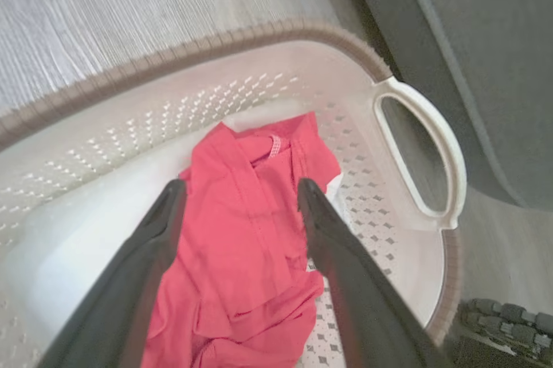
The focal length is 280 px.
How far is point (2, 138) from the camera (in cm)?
11.0
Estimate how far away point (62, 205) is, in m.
0.190
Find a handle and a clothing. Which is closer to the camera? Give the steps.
Handle: pixel (390, 88), depth ≈ 17.9 cm
Clothing: pixel (240, 289), depth ≈ 20.4 cm
Depths: 17.9 < 20.4
Closer: handle
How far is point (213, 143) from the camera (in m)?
0.200
